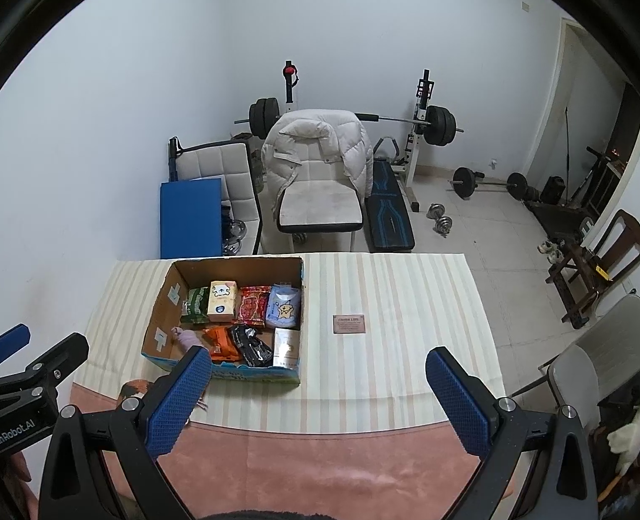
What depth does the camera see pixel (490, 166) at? 2.149 m
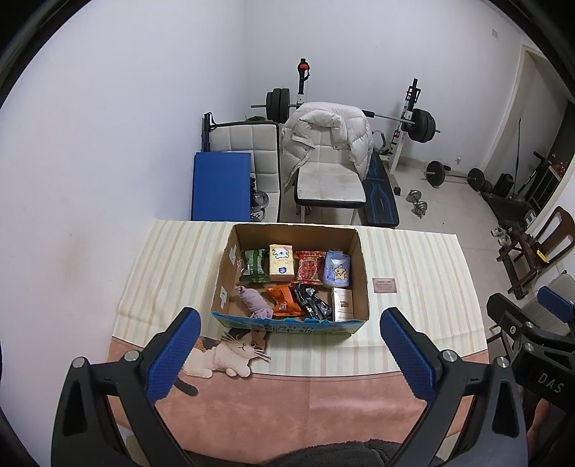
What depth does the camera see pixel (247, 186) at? 1.038 m
